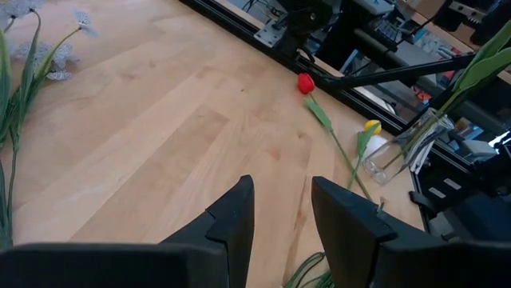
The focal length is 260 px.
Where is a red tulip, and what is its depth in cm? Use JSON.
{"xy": [306, 82], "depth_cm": 54.7}
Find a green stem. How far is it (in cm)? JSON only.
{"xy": [343, 152], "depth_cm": 46.7}
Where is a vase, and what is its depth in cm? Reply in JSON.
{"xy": [398, 154], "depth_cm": 45.6}
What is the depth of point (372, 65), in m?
1.006
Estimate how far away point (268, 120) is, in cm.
43.3
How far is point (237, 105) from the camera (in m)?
0.423
